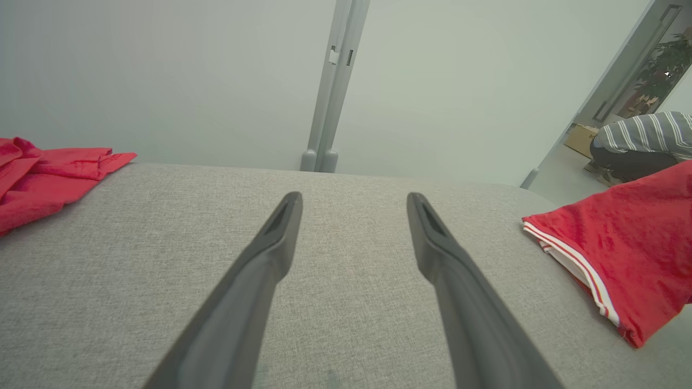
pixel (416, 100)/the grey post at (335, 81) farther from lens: pixel (416, 100)
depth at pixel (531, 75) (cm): 79
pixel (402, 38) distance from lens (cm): 60
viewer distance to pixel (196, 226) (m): 0.23
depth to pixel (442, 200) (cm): 39
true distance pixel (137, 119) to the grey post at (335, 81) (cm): 41
